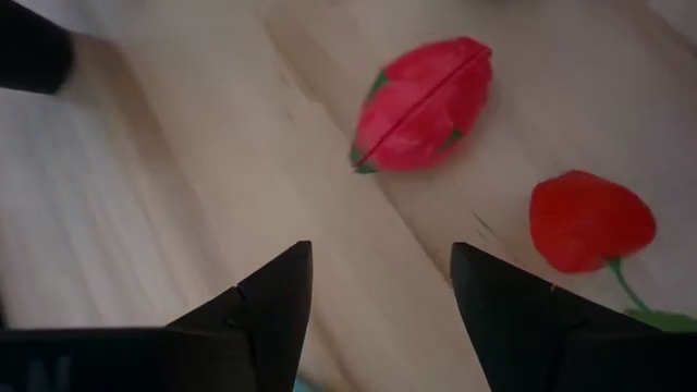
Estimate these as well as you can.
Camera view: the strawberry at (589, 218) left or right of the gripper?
Right, I think.

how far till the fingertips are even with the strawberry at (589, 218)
2.0 centimetres more.

